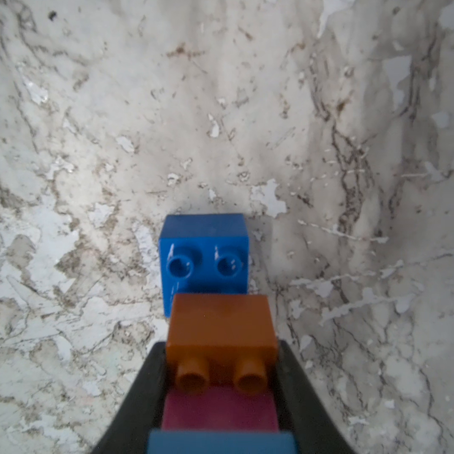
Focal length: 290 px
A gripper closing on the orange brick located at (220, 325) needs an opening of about 1.1 inches.
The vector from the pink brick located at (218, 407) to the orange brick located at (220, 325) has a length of 0.7 inches.
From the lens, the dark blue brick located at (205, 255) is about 3.8 inches away.
